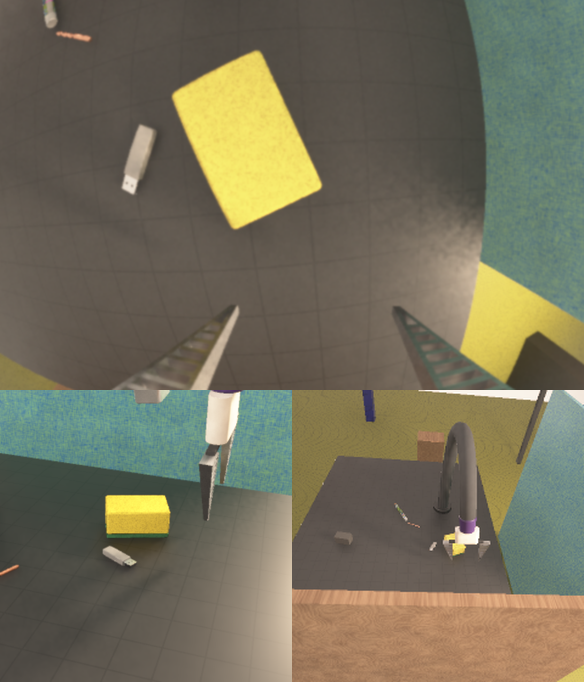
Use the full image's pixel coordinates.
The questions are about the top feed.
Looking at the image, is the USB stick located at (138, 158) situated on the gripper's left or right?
left

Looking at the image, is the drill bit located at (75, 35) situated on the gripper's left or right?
left

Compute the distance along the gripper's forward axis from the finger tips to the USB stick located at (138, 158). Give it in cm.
2

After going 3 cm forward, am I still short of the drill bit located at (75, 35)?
No

